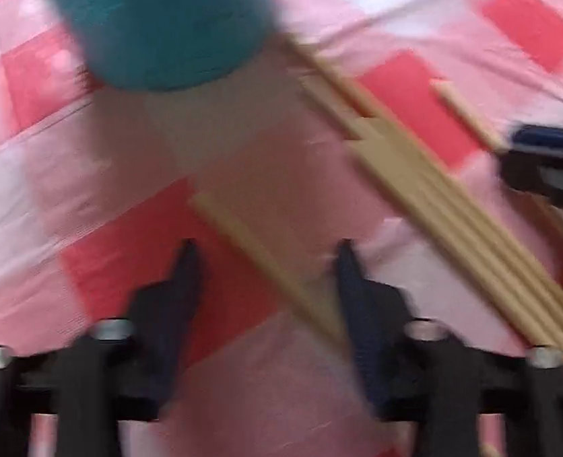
For this image, determine the depth of the point at (371,172).
144 mm

So how far away from us is the point at (244,81) in this picture?
157 mm

what is distance of the point at (8,244) to the camera
130 mm

